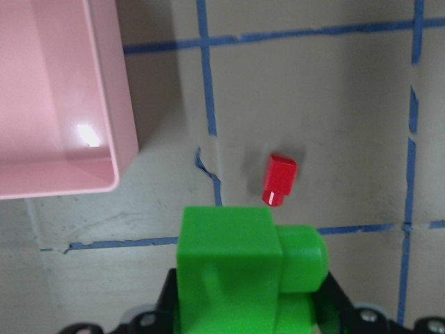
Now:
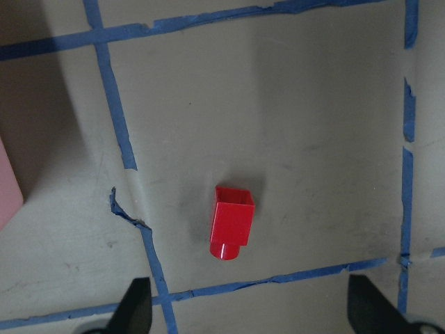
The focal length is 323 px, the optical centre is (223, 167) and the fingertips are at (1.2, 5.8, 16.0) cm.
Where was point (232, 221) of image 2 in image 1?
[280, 174]
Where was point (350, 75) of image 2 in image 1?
[372, 81]
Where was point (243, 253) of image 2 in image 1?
[285, 205]
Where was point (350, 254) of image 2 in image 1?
[365, 217]
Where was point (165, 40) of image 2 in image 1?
[247, 47]
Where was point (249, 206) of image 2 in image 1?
[293, 166]
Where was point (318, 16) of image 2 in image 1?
[351, 38]
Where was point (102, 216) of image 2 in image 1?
[188, 168]
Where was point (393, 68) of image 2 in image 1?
[403, 78]
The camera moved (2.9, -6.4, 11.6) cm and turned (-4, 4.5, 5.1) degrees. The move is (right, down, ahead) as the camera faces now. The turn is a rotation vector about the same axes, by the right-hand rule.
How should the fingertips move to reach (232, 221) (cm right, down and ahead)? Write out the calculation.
Match in image 1: (280, 174)
Lens distortion: small
Corrected for the turn = (280, 174) rotated by (4, -4.5, -5.1) degrees = (254, 148)
Disparity in y = 148 - 221 = -73 px
Pixels from centre = 148 - 167 = -19 px
Depth = (focal length * move down - pixels from centre * move ahead) / disparity = (323 * (-6.4) - (-19) * 11.6) / (-73) = (-2067.2 - (-220.4)) / (-73) = -1846.8 / (-73) = 25.3 cm
Right of the camera = (x - centre x) * depth / focal length = (232 - 223) * 25.3 / 323 = 0.7 cm
Down from the camera = (y - centre y) * depth / focal length = (221 - 167) * 25.3 / 323 = 4.2 cm
Offset = (right, down, depth) - fingertips = (0.7, 4.2, 25.3) - (1.2, 5.8, 16.0) = (-0.5, -1.6, 9.3) cm
Between the fingers? no
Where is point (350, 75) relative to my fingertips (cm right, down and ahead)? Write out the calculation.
Match in image 1: (372, 81)
Lens distortion: small
Corrected for the turn = (372, 81) rotated by (4, -4.5, -5.1) degrees = (336, 48)
Disparity in y = 48 - 75 = -27 px
Pixels from centre = 48 - 167 = -119 px
Depth = (focal length * move down - pixels from centre * move ahead) / disparity = (323 * (-6.4) - (-119) * 11.6) / (-27) = (-2067.2 - (-1380.4)) / (-27) = -686.8 / (-27) = 25.4 cm
Right of the camera = (x - centre x) * depth / focal length = (350 - 223) * 25.4 / 323 = 10.0 cm
Down from the camera = (y - centre y) * depth / focal length = (75 - 167) * 25.4 / 323 = -7.2 cm
Offset = (right, down, depth) - fingertips = (10.0, -7.2, 25.4) - (1.2, 5.8, 16.0) = (8.8, -13.0, 9.4) cm
Between the fingers? no
